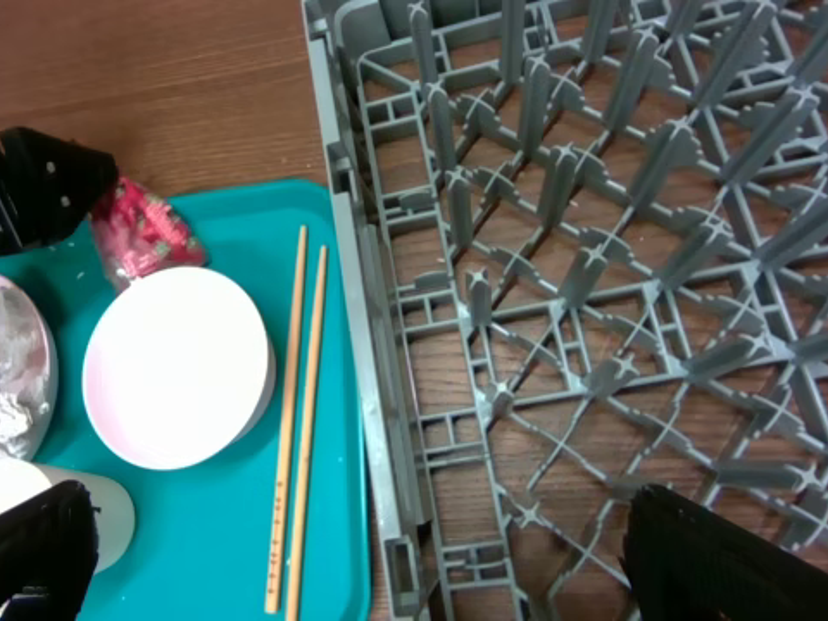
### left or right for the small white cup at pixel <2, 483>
left

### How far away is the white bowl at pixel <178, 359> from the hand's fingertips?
about 29.9 cm

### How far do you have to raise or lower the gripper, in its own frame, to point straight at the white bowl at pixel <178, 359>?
down by 11.3 cm

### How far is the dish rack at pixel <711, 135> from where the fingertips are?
about 34.3 cm

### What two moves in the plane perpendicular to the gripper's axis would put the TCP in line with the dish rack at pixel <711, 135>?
right by 20.7 cm; up by 2.8 cm

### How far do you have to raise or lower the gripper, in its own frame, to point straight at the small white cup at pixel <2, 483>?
down by 13.6 cm

